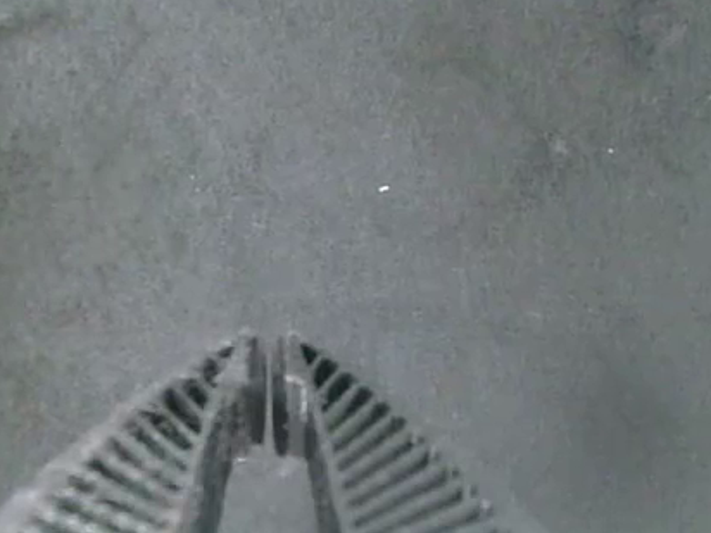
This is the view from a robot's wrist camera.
Find the depth of point (699, 371). Measure in cm.
Answer: 23.0 cm
From this vantage point, how far off is point (666, 430)? Measure in cm.
Answer: 23.0 cm
So which is further, point (661, 214) or point (23, 509)?
Answer: point (661, 214)
Taking depth into account, what's the distance between point (437, 200) and point (454, 490)? Measure in cm.
Answer: 13.6 cm
Could you estimate how far point (454, 490) is from the camera? Measure in cm.
Answer: 9.5 cm
